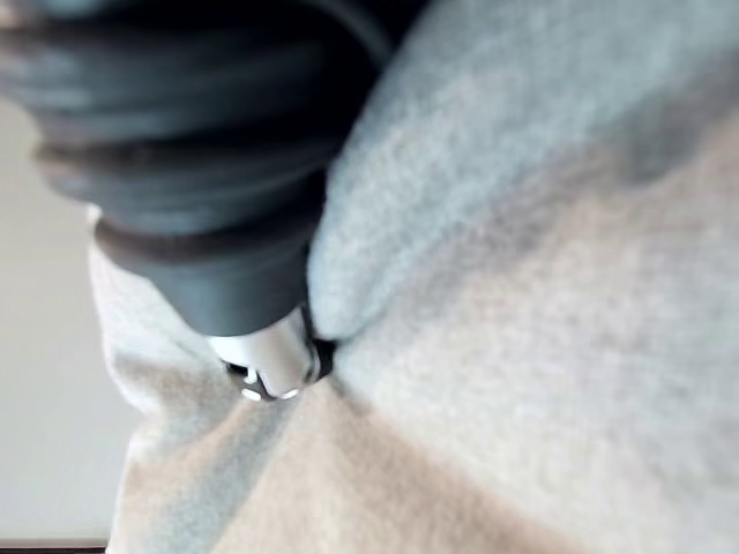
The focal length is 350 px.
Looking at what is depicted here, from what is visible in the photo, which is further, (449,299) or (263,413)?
(263,413)

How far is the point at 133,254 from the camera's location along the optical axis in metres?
0.062

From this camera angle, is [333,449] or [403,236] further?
[333,449]

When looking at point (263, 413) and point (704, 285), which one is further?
point (263, 413)

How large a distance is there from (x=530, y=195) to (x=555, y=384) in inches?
1.32

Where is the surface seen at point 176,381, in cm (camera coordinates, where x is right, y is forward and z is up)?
(-5.6, 10.5, -2.8)

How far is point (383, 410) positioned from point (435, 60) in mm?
71

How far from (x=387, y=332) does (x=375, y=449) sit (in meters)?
0.029

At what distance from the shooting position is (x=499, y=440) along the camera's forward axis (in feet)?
0.223

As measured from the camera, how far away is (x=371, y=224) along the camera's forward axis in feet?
0.218

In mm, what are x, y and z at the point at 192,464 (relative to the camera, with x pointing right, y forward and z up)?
(-50, 104, -52)

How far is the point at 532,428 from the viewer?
0.064 meters

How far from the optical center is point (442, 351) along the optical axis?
7.2cm

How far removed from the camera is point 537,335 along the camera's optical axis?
62 millimetres

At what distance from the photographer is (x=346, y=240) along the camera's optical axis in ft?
0.227

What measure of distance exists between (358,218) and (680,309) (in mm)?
53

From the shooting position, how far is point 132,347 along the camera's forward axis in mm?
102

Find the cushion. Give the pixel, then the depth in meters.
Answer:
(519, 287), 0.064 meters
